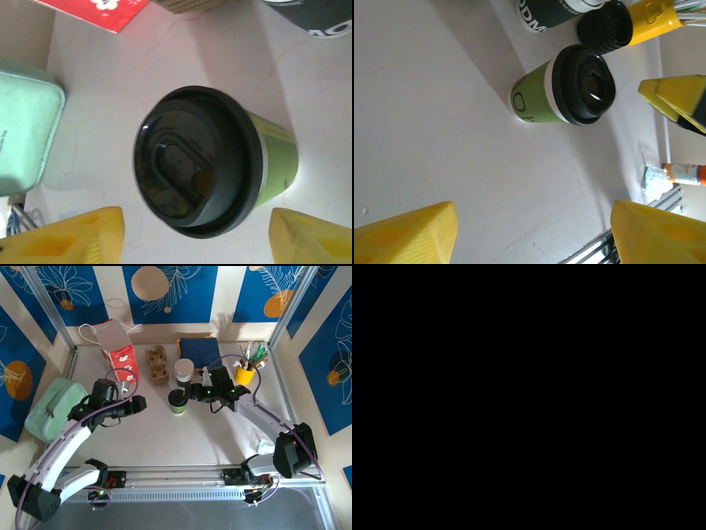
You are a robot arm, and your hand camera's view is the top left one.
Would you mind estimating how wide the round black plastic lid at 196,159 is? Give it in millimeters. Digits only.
81
